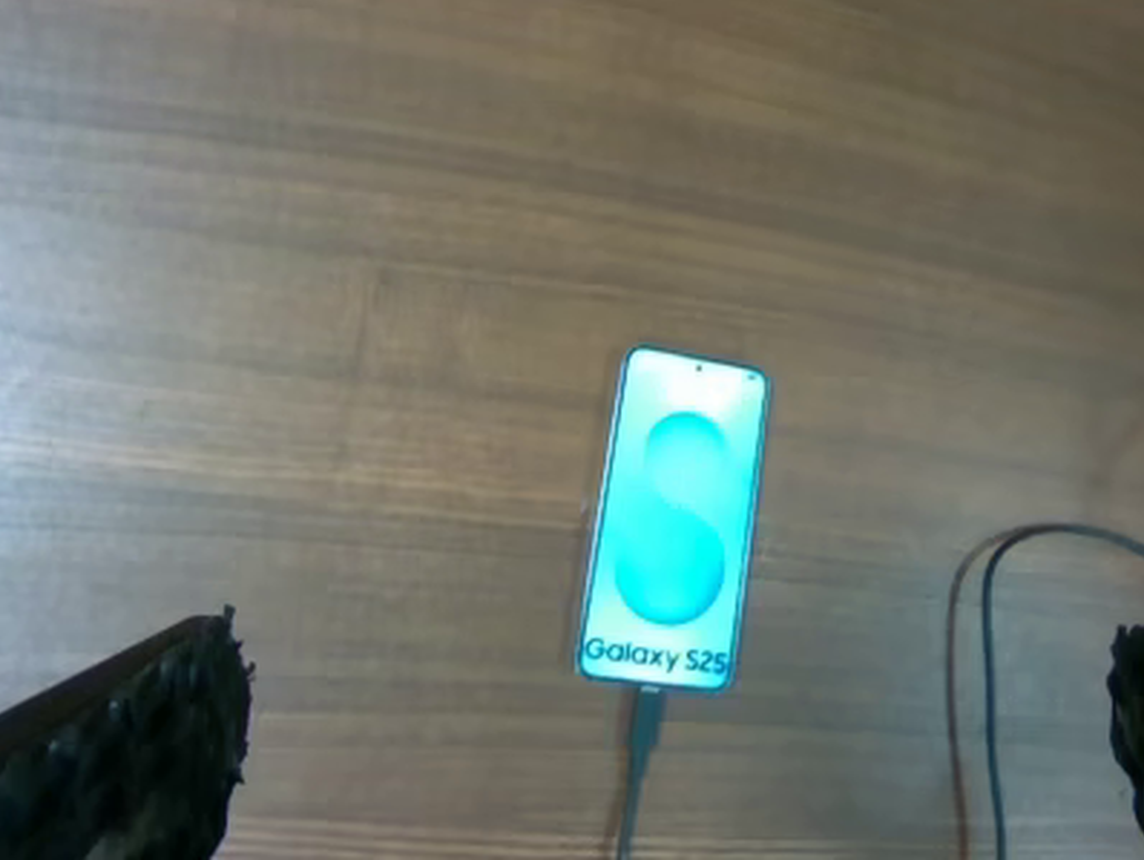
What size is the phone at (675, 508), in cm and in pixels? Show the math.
True size ≈ 14.5 cm
Endpoints: (654, 682), (694, 356)
Apparent size = √((694 − 654)² + (682 − 356)²) = 328 px
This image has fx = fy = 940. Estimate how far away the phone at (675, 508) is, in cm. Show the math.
Depth = focal length × true size ÷ apparent size = 940 × 14.5 ÷ 328 = 41.6 cm
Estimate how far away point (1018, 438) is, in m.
0.492
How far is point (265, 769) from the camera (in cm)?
36.0
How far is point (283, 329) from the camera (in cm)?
39.1
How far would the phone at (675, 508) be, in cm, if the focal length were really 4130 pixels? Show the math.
Depth = focal length × true size ÷ apparent size = 4130 × 14.5 ÷ 328 = 182.6 cm
